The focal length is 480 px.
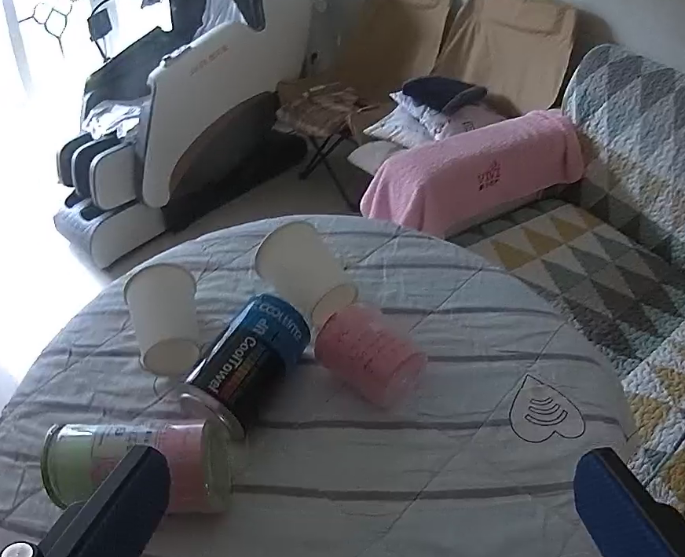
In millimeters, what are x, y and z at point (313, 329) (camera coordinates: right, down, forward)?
(-26, 45, 429)

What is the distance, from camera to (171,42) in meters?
2.049

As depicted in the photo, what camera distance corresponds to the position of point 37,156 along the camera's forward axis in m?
2.371

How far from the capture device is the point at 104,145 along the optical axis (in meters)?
1.688

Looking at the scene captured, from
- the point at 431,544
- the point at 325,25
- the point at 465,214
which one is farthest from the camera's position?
the point at 325,25

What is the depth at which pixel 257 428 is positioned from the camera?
1.221ft

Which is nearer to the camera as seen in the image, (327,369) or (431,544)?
(431,544)

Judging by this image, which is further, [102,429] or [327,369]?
[327,369]

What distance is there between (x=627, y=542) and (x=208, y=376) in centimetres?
30.7

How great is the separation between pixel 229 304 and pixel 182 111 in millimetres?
1416

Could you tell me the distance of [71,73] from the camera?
227.0cm

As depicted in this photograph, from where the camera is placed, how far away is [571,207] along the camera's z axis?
1.220 metres

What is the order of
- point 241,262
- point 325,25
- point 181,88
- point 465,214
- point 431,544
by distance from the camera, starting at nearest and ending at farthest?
point 431,544, point 241,262, point 465,214, point 181,88, point 325,25

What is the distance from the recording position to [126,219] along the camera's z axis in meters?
1.756

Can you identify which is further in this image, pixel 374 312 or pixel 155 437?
pixel 374 312

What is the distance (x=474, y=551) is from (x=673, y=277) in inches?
41.11

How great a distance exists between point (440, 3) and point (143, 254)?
1.542 meters

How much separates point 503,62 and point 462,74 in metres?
0.186

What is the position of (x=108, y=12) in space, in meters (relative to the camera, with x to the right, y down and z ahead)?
(-1.072, -1.225, 1.782)

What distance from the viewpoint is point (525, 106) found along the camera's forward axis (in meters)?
1.430

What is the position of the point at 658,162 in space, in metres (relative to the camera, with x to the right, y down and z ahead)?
(0.791, -0.311, 1.012)

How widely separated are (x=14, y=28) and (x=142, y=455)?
9.567 feet

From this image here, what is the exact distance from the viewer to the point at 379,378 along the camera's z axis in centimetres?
35.0
